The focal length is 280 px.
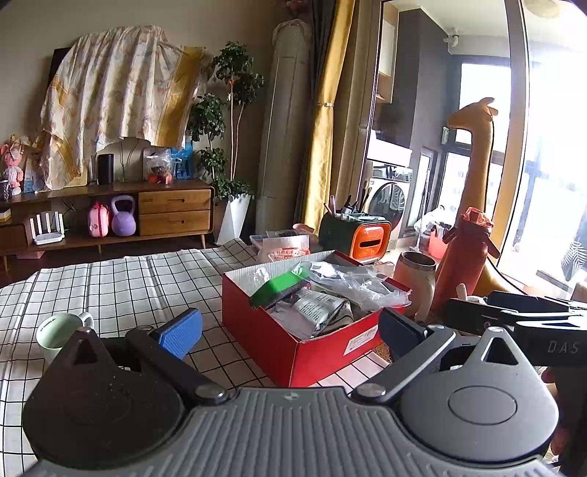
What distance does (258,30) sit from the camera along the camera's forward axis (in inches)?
64.05

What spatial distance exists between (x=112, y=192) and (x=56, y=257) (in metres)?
0.643

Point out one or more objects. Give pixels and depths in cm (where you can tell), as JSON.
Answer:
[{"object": "red cardboard box", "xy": [323, 352], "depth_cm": 33.0}, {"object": "checked tablecloth", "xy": [121, 286], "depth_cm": 51.3}, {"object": "green mug", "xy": [59, 332]}]

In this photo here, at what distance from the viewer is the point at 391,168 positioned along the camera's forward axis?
2089 millimetres

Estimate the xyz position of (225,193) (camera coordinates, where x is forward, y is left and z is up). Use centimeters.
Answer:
(174.2, 43.0, 32.5)

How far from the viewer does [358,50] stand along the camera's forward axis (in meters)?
1.490

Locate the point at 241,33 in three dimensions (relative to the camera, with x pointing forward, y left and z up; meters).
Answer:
(1.589, 0.368, 1.559)

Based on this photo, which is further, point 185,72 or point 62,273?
point 185,72

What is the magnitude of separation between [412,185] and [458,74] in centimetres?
146.6

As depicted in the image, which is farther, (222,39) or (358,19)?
(222,39)

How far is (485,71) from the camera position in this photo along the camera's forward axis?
1910mm

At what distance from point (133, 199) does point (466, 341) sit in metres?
1.752

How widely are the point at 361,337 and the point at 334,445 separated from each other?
0.367 m

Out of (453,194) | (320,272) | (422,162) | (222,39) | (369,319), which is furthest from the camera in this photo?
(453,194)

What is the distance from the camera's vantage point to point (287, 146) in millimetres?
1793

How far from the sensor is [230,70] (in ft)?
4.990

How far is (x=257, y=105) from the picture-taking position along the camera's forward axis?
5.905 ft

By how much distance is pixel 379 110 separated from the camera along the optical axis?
2234 mm
